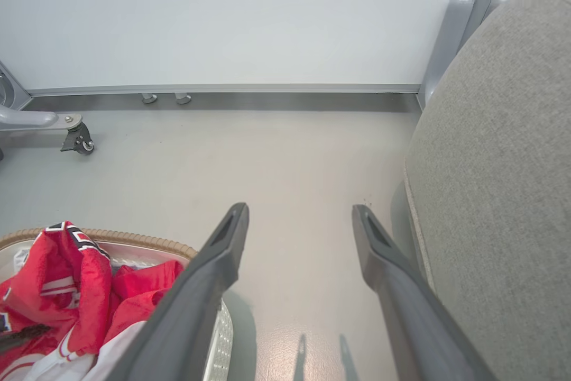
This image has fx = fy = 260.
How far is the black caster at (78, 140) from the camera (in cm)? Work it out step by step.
Physical size ≈ 6.4 cm
Edge pixels: (77, 152), (82, 122)
Size in the image = √((82 − 77)² + (152 − 122)²) = 30 px
Depth = focal length × physical size ÷ size in the image = 260 × 6.4 ÷ 30 = 55.5 cm
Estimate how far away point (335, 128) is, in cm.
56.6
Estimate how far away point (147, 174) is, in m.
0.521
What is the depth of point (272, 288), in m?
0.372
